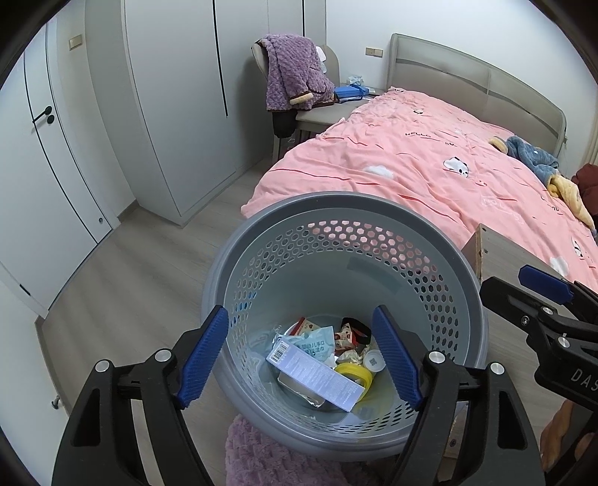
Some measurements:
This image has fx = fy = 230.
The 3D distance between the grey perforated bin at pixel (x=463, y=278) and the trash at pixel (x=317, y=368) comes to 229 millimeters.
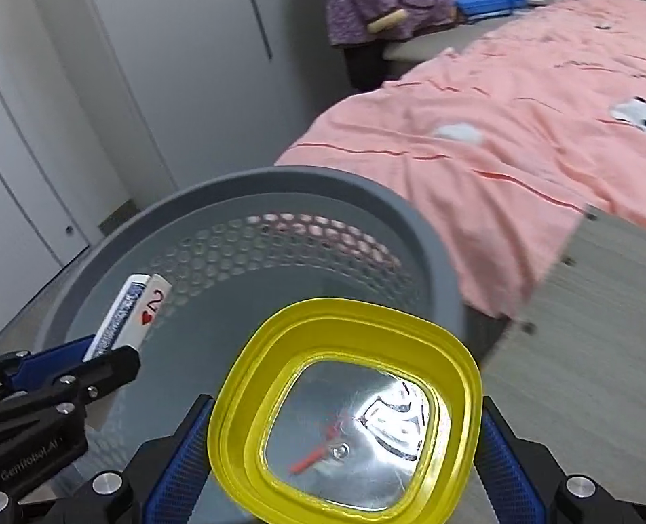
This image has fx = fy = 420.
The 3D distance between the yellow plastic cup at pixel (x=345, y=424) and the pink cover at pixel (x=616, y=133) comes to 534 millimeters.
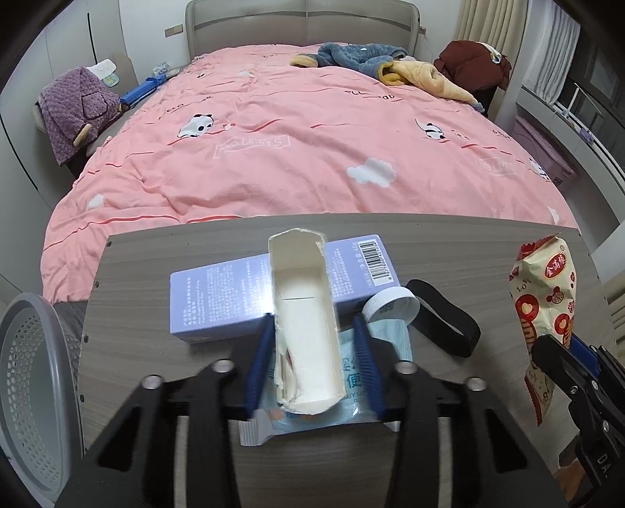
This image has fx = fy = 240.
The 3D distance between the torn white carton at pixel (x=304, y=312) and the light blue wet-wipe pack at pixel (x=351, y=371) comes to 45 millimeters.
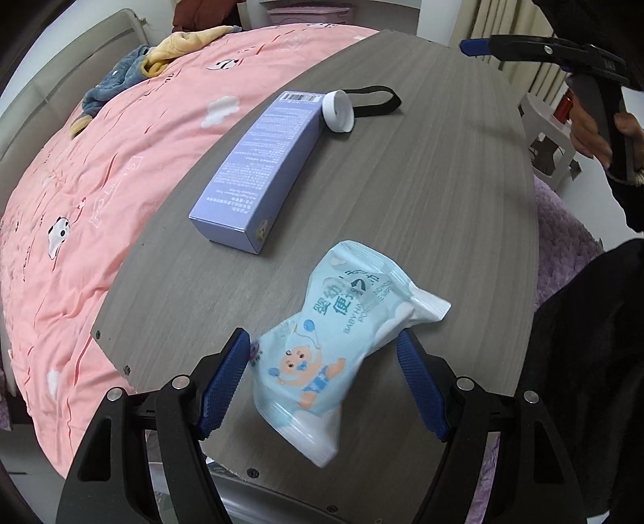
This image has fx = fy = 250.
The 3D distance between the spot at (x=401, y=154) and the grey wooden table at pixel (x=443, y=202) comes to 56 millimeters.
